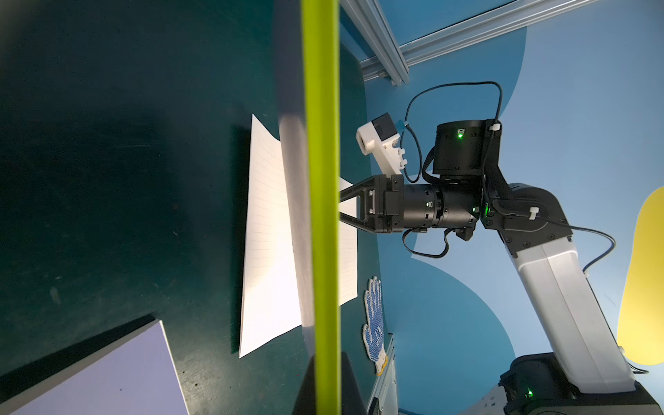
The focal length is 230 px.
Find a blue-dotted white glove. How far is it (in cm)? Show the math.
Pixel: (372, 330)
Edges: (369, 282), (377, 375)
Size in the image = sqrt((377 - 369)^2 + (375 - 282)^2) = 93 px
Actual size: about 21.9 cm
Distance from the camera = focal length * actual size / size in the image = 230 * 21.9 / 93 = 54.2 cm
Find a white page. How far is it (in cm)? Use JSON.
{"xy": [270, 303], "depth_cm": 24.9}
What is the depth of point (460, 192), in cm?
29.0
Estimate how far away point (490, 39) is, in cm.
49.0
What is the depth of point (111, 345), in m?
0.134
